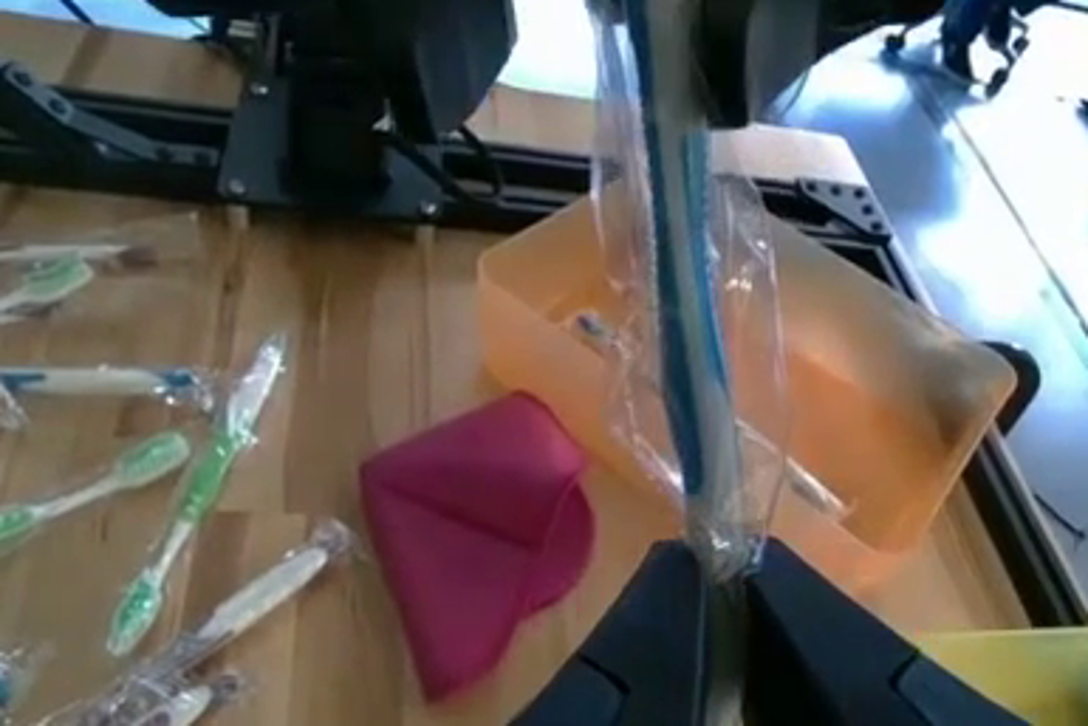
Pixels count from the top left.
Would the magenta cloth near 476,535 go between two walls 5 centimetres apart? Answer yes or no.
no
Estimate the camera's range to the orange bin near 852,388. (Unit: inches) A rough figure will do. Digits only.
22
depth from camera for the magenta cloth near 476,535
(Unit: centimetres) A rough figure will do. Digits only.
41
